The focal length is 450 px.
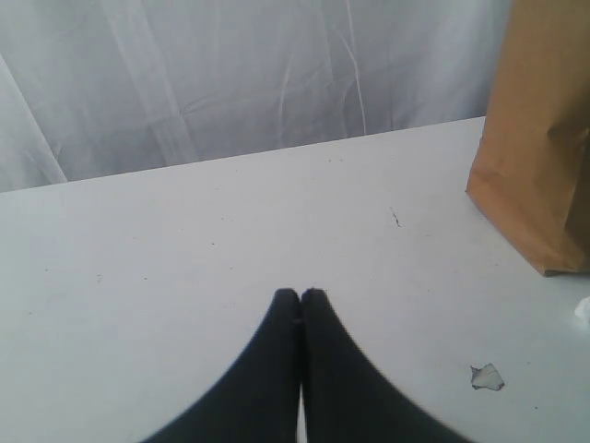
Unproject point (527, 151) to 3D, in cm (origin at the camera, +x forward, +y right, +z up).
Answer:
(35.6, 18.2, 3.8)

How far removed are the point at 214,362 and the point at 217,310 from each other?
0.058 m

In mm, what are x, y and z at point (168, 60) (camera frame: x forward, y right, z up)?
(702, -192, 216)

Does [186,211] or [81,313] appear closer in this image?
[81,313]

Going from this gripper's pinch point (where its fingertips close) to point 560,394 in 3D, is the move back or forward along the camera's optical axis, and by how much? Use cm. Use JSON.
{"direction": "forward", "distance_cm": 15.2}

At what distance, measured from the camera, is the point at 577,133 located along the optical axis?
31.2cm

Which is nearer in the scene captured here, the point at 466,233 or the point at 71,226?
the point at 466,233

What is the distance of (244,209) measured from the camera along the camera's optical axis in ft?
1.800

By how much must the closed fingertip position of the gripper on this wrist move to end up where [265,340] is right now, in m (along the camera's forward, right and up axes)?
(-0.030, -0.007, 0.005)

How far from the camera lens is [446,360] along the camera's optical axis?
1.007 ft

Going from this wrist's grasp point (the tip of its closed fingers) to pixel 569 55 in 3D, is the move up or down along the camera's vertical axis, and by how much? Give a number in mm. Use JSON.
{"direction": "up", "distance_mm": 127}

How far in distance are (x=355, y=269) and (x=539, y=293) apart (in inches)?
5.72

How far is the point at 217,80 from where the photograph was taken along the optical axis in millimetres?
719

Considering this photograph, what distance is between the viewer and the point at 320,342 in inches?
3.48

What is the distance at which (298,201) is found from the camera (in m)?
0.545

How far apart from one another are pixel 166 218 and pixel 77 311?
0.167 meters

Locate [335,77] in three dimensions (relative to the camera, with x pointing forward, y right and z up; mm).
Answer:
(715, 66, 193)

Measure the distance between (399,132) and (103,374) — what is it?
52.2 centimetres

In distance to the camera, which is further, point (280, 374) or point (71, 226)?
point (71, 226)

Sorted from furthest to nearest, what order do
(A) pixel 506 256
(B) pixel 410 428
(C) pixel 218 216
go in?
(C) pixel 218 216
(A) pixel 506 256
(B) pixel 410 428

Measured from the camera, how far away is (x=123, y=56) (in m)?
0.699

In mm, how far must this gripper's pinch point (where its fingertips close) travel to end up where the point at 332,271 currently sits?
297

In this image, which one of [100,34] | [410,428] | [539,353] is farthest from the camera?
[100,34]

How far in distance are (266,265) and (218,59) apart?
394 mm

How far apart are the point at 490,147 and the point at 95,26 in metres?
0.576

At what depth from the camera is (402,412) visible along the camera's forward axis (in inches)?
2.63

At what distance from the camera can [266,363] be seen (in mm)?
81
